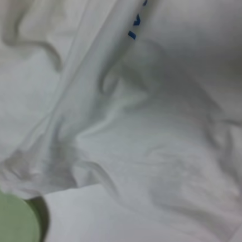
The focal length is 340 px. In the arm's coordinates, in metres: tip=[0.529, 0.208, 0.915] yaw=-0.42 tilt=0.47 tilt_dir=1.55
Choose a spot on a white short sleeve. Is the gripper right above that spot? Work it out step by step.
White short sleeve: at (88, 114)
Going straight down, the gripper lands at: (142, 151)
Error right in the picture ≈ -0.042 m
Error up in the picture ≈ 0.030 m
Picture right, in the arm's axes = (cos(yaw), sin(yaw)) = (cos(-0.42), sin(-0.42)) = (0.913, -0.408)
Picture up, in the arm's axes = (-sin(yaw), cos(yaw)) = (0.408, 0.913)
Move = error right × picture right + error up × picture up = -0.042 × (0.913, -0.408) + 0.030 × (0.408, 0.913) = (-0.026, 0.045) m
New position = tip + move = (0.529, 0.208) + (-0.026, 0.045) = (0.503, 0.253) m
Length of the move = √((-0.026)² + 0.045²) = 0.052 m
Lined up (within 0.02 m)? 0.052 ≥ 0.02, so no
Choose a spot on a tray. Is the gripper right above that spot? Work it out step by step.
Tray: at (4, 222)
Going straight down, the gripper lands at: (142, 151)
Error right in the picture ≈ -0.125 m
Error up in the picture ≈ -0.065 m
Picture right, in the arm's axes = (cos(yaw), sin(yaw)) = (cos(-0.42), sin(-0.42)) = (0.913, -0.408)
Picture up, in the arm's axes = (-sin(yaw), cos(yaw)) = (0.408, 0.913)
Move = error right × picture right + error up × picture up = -0.125 × (0.913, -0.408) + (-0.065) × (0.408, 0.913) = (-0.141, -0.008) m
New position = tip + move = (0.529, 0.208) + (-0.141, -0.008) = (0.388, 0.200) m
Length of the move = √((-0.141)² + (-0.008)²) = 0.141 m
Lined up (within 0.02 m)? 0.141 ≥ 0.02, so no
